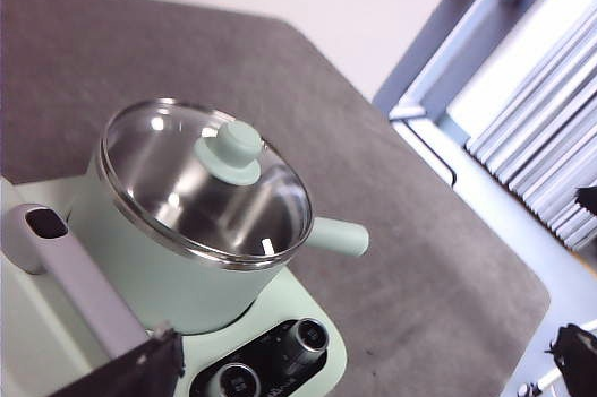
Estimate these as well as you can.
The separation between the fingertips and the steamer at pixel (169, 275) measures 0.245 m.
The remaining forward travel before the fingers are even with the lid at pixel (204, 181) is 0.231 m.
The lateral correction needed for the lid at pixel (204, 181) is to the left.
